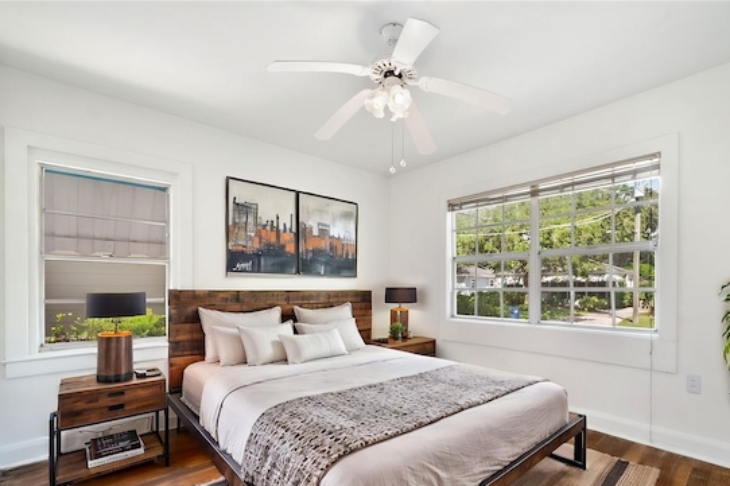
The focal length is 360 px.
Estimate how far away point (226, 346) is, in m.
3.04
